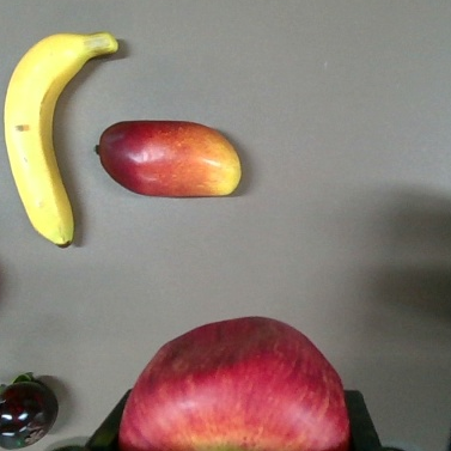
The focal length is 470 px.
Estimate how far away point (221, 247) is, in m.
0.437
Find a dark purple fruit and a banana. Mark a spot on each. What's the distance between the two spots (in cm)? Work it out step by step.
Dark purple fruit: at (22, 412), depth: about 41.8 cm
Banana: at (54, 60), depth: about 39.0 cm
Difference in the image plane: about 31.1 cm
Depth difference = 41.8 - 39.0 = 2.8 cm
Straight-line distance = sqrt(difference in the image plane^2 + depth difference^2) = sqrt(31.1^2 + 2.8^2) = 31.2 cm
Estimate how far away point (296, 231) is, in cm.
43.3
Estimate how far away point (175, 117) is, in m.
0.423
